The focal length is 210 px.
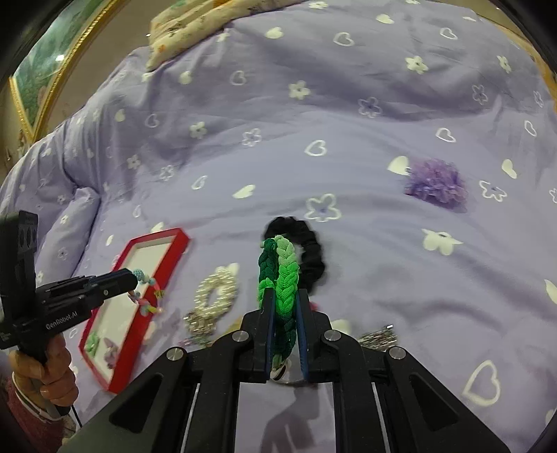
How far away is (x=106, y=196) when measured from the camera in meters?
0.582

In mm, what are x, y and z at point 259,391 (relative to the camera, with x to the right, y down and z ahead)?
(-20, 130, 150)

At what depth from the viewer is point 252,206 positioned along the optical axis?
31.1cm

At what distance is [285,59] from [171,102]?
291mm

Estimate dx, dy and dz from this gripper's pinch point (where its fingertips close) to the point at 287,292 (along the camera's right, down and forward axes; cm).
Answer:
(0.1, -0.9, -1.9)

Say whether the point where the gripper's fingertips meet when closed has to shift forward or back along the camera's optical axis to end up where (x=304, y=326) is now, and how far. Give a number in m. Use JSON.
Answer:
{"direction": "back", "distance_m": 0.047}

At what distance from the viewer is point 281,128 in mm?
386

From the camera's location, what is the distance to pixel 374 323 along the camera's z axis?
0.156 m

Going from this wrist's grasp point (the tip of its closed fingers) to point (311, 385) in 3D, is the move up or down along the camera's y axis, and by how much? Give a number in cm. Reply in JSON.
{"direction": "down", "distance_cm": 8.0}

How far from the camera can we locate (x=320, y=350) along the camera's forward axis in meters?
0.070

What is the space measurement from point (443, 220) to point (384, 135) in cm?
19.6

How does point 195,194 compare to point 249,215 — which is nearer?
point 249,215

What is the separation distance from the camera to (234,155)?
1.350 feet

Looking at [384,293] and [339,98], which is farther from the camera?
[339,98]

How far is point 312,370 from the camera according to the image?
61 mm

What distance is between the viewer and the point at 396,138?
0.289 m

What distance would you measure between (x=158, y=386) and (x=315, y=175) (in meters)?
0.306

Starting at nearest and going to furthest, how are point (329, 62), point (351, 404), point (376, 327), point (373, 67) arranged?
point (351, 404), point (376, 327), point (373, 67), point (329, 62)

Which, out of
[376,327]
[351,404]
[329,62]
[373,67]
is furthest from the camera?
[329,62]

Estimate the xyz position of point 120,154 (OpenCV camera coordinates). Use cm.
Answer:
(-48.4, -25.2, 46.6)

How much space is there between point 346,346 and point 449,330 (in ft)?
0.418

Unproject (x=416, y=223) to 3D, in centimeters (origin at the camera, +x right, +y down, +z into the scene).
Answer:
(13.8, -1.7, 19.0)

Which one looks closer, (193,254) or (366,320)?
(366,320)

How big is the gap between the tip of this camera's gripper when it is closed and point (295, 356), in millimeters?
72

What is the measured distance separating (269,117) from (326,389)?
453mm

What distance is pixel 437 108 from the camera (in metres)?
0.258

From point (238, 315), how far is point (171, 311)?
11.0 centimetres
